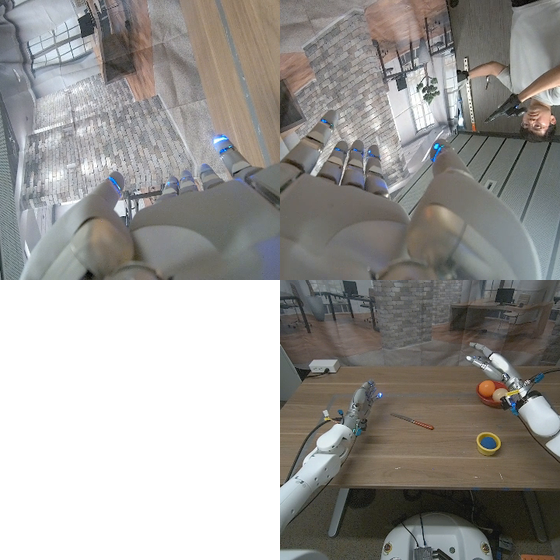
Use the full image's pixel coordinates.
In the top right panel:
Question: Depth check: which is nearer the camera, point (549, 209) or point (418, 71)? Tell me briefly.
Answer: Looks like point (418, 71).

Question: Which is nearer to us in this shot, point (438, 34) or point (397, 37)? Tell me briefly.
Answer: That would be point (397, 37).

Question: depth of point (282, 100)
Tell me briefly.
Answer: I'd say 423 millimeters.

Question: What is the depth value of point (415, 83)? Tell me briefly.
Answer: It's about 904 millimeters away.

Question: Checking: how far is point (365, 33) from my camera right now? Tell me briefly.
Answer: 636 millimeters.

Question: Quick check: how far is point (418, 71) from point (438, 34)? Tell me briefly.
Answer: Straight line: 247 millimeters.

